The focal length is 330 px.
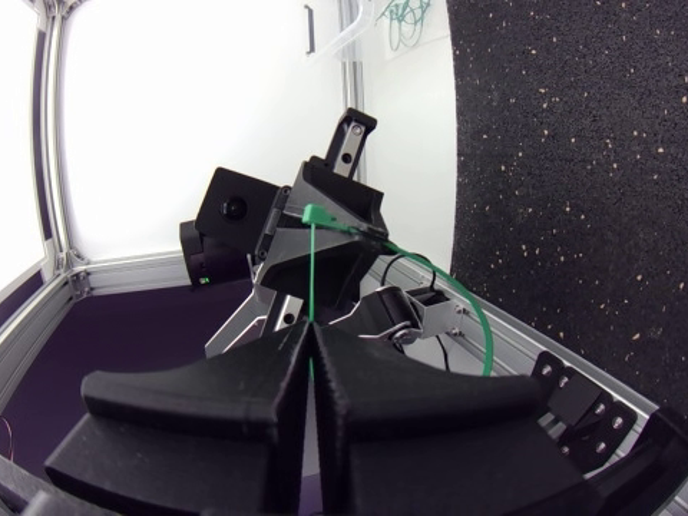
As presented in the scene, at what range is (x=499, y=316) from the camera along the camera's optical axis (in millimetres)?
415

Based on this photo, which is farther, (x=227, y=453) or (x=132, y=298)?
(x=132, y=298)

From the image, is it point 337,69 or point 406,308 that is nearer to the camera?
point 406,308

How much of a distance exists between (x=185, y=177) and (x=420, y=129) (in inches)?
20.34

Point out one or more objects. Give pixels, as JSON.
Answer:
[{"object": "clear bin", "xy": [374, 26]}, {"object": "cable tie", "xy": [313, 273]}]

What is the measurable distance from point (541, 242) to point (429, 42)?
1.249 feet

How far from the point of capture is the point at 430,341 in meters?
0.617

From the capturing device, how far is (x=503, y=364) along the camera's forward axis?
1.306 feet

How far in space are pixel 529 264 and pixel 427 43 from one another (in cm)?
40.1

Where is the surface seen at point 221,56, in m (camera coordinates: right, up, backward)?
(-0.274, 0.463, -0.606)

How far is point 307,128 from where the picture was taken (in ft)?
2.427

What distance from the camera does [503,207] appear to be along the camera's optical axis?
0.395 meters

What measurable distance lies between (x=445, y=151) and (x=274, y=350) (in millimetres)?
507

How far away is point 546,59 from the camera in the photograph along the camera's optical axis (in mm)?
269

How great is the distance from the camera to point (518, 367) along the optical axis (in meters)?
0.373

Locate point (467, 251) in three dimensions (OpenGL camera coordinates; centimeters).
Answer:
(19.2, 0.8, -47.9)

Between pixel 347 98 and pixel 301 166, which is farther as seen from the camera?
pixel 347 98

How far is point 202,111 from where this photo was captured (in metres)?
0.633
